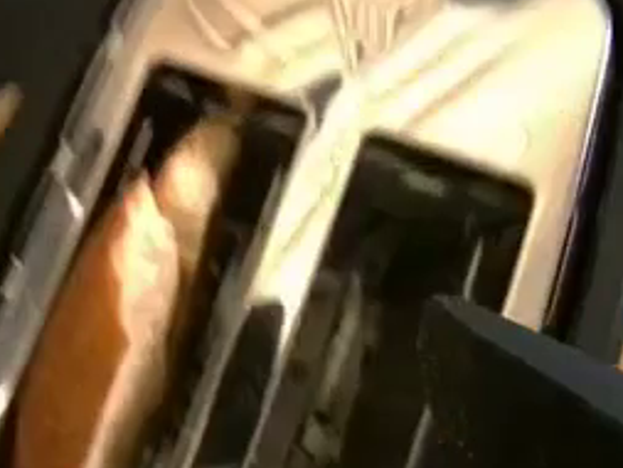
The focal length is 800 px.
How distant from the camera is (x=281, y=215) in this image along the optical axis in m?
0.158

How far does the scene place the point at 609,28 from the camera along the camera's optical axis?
0.574 feet

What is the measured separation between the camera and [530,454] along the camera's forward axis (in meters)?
0.090

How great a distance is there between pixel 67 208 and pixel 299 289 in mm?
47

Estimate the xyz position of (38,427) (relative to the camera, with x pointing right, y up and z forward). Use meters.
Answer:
(-0.050, -0.036, 0.141)

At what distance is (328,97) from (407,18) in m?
0.024

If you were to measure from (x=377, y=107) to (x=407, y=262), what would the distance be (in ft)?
0.102

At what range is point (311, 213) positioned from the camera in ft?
0.520

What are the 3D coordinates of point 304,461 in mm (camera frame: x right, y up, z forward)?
(-2, -42, 154)

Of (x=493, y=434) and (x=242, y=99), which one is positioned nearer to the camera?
(x=493, y=434)

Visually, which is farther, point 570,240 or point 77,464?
point 570,240

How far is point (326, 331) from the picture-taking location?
0.157 meters

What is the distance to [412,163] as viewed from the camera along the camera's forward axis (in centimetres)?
16.4

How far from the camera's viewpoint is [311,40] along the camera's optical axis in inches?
6.45

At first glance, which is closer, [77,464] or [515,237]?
[77,464]

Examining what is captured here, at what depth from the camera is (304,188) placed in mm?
159

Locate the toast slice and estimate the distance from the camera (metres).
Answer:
(112, 326), 0.145 metres

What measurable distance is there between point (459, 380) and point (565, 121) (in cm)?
8.5
